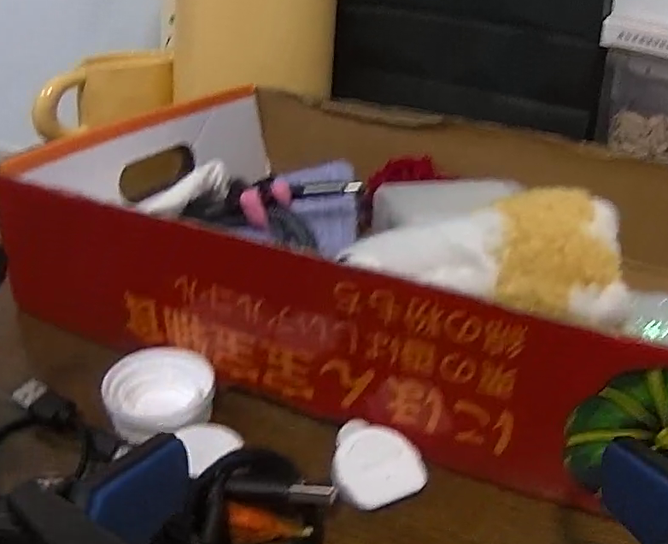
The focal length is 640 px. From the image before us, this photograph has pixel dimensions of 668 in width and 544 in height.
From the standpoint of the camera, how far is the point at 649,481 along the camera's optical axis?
0.103 meters

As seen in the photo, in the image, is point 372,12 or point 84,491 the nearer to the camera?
point 84,491

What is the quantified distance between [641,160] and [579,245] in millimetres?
179

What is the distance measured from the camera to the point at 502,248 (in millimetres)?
205

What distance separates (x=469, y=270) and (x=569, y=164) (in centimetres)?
19.1

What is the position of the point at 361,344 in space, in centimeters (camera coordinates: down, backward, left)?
(2.2, -19.7, -0.9)

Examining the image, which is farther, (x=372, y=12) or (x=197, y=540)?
(x=372, y=12)

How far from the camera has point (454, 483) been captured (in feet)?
0.660

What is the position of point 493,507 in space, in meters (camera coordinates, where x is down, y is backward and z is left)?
(0.077, -0.192, -0.051)

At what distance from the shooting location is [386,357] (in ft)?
0.639

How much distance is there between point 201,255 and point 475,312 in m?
0.094

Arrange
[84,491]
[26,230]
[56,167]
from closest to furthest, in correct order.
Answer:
[84,491] < [26,230] < [56,167]

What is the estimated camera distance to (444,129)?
15.35 inches

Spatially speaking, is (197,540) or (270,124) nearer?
(197,540)

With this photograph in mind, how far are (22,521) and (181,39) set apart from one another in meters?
0.491

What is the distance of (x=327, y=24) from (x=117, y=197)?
0.263m

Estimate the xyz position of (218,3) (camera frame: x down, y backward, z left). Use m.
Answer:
(-0.211, -0.466, 0.095)

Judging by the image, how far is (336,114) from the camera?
41.8 cm

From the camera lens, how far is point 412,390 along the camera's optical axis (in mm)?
196

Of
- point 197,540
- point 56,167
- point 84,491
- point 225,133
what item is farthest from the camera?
point 225,133

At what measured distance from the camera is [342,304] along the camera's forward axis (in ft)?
0.633

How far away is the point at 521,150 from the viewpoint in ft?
1.217

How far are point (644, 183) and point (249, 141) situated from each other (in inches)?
10.39
